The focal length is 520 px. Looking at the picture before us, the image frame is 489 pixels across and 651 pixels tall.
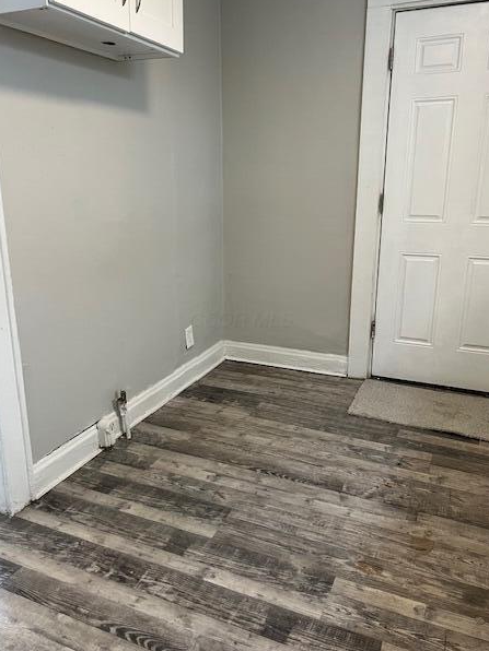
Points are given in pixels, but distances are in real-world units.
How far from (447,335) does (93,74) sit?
2271 millimetres

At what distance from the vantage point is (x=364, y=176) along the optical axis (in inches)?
116

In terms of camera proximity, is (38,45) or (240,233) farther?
(240,233)

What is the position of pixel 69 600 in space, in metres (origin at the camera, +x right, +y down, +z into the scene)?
(-0.52, 0.82, 1.57)

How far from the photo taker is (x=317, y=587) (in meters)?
1.62

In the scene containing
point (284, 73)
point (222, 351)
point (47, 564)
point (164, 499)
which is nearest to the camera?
point (47, 564)

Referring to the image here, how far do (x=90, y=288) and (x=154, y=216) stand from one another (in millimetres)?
610

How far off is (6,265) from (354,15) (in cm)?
227

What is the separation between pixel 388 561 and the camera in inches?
68.0

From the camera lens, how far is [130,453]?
7.80 feet

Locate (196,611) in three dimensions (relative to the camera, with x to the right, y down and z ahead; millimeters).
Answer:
(-140, 833, 1530)

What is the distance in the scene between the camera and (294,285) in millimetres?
3302

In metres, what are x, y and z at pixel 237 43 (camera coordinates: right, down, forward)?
(-0.04, -1.68, 3.09)

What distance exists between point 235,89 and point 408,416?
85.3 inches

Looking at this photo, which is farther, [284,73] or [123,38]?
[284,73]

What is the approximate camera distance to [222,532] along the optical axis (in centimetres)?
186

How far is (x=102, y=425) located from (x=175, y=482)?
0.46m

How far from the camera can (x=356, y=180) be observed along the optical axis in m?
3.00

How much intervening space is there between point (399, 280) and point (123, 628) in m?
2.29

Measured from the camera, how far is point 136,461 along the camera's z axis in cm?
232

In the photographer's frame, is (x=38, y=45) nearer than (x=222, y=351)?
Yes

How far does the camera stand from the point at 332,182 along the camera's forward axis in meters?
3.06

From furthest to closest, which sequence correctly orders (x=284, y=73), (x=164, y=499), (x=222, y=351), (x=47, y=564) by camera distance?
(x=222, y=351), (x=284, y=73), (x=164, y=499), (x=47, y=564)
